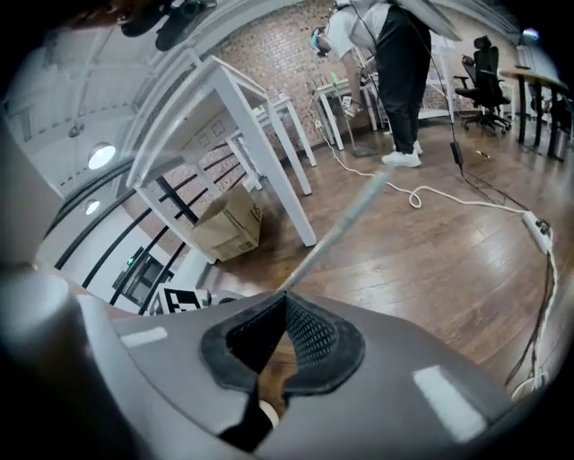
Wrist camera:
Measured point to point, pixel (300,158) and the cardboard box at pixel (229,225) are one thousand six hundred eleven millimetres apart.
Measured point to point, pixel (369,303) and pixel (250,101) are one thousand fifty-nine millimetres apart.
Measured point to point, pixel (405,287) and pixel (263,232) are seven hundred seventy-eight millimetres apart.
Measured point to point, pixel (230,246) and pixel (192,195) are two thousand five hundred forty-eight millimetres apart.
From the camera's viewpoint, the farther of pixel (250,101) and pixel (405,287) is pixel (250,101).
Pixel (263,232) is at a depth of eight hundred seventy-four millimetres.
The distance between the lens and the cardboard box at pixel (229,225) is six hundred forty-four millimetres.
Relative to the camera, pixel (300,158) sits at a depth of one thousand eight hundred forty-four millimetres.
